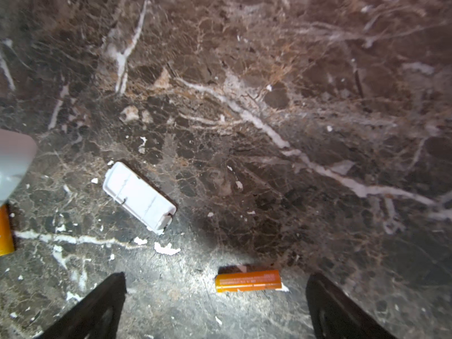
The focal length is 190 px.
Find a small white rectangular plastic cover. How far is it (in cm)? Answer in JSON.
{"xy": [135, 194], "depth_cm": 14.7}
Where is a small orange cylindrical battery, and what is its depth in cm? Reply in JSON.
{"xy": [5, 233], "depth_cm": 16.8}
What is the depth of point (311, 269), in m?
0.124
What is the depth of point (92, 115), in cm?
15.8
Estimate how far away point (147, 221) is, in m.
0.145
